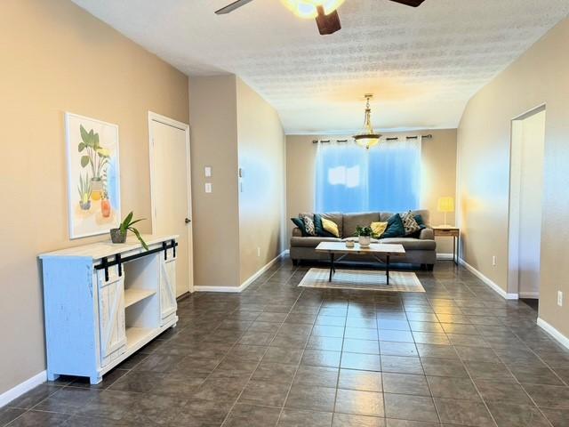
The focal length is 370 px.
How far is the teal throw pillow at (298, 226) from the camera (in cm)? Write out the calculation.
Opposite edges: (293, 217), (306, 236)
Real span ≈ 39.5 cm
Span in pixels = sqrt((306 - 293)^2 + (236 - 217)^2) = 23 px
Depth = focal length * real span / span in pixels = 370 * 39.5 / 23 = 635.4 cm
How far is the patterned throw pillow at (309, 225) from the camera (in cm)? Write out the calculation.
Opposite edges: (306, 215), (311, 236)
Real span ≈ 37.8 cm
Span in pixels = sqrt((311 - 306)^2 + (236 - 215)^2) = 22 px
Depth = focal length * real span / span in pixels = 370 * 37.8 / 22 = 635.7 cm
